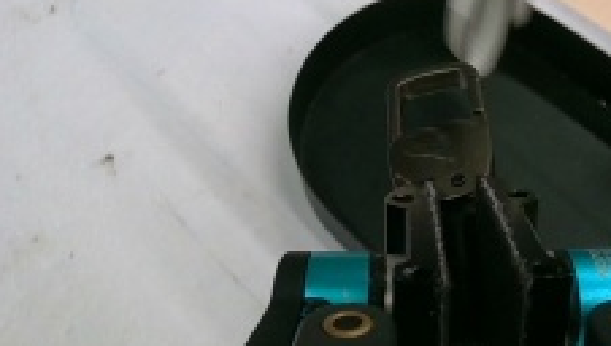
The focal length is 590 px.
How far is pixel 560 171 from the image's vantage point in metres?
0.275

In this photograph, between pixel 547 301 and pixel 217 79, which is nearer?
pixel 547 301

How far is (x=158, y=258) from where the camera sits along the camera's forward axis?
0.923 feet

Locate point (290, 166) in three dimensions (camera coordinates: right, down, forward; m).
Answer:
(-0.006, -0.003, 0.297)

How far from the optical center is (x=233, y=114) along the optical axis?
0.317 meters

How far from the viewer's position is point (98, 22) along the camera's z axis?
361 millimetres

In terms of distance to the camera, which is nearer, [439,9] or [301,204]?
[301,204]

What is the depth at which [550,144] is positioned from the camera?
0.283 metres

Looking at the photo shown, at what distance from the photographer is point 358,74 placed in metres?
0.318

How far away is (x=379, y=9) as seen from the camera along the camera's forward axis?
0.306m

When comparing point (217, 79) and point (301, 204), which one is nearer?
point (301, 204)

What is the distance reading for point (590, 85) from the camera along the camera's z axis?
0.288 m

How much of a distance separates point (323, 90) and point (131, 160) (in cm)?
10.3

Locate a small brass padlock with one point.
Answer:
[436,133]

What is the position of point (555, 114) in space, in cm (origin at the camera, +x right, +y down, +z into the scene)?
(12.9, -3.0, 29.1)

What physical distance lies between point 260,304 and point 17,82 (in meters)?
0.189

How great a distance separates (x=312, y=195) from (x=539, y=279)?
0.193 m
